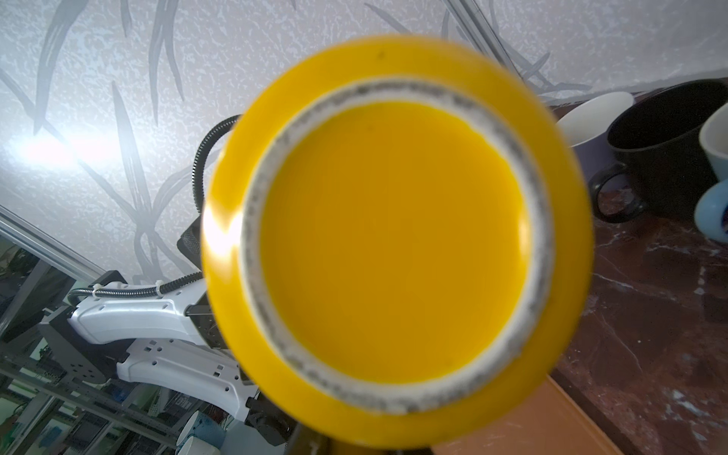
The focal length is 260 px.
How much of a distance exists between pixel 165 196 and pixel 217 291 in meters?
0.71

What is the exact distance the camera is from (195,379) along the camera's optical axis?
37.6cm

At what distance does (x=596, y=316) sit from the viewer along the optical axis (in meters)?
0.27

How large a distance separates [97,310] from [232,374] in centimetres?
19.0

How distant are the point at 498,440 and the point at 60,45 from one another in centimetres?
95.0

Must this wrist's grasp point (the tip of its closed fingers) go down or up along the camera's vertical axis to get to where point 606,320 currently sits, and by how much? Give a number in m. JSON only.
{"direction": "down", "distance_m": 0.036}

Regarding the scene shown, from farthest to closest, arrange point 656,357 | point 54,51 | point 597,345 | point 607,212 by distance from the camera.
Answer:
point 54,51
point 607,212
point 597,345
point 656,357

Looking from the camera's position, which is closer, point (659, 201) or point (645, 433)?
point (645, 433)

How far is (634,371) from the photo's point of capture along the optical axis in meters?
0.22

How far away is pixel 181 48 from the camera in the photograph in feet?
1.77

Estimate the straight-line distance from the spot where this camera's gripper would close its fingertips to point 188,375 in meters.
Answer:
0.40

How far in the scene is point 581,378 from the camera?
24.5 centimetres

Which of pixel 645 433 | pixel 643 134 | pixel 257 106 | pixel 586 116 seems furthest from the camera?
pixel 586 116

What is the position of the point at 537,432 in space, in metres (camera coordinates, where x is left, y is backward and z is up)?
(-0.174, -0.242, -0.180)

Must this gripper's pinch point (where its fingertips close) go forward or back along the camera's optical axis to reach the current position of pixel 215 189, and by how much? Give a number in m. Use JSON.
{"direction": "back", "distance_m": 0.040}

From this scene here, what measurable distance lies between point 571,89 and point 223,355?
0.82 m

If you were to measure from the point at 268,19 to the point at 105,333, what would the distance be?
599mm

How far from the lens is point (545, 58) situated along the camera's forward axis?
53.2 cm

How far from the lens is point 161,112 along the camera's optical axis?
1.863 ft

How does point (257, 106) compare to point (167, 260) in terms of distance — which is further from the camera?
point (167, 260)

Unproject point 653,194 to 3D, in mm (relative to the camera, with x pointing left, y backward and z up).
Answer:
(-305, -261, 33)

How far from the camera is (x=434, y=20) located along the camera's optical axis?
1.916ft

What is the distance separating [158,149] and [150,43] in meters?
0.20

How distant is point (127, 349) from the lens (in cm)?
36.5

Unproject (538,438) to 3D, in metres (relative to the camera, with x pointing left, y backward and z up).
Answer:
(-0.172, -0.239, -0.183)

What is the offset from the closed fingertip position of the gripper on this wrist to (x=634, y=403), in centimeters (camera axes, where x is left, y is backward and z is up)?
(-23.2, -11.7, -8.4)

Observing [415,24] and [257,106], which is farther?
[415,24]
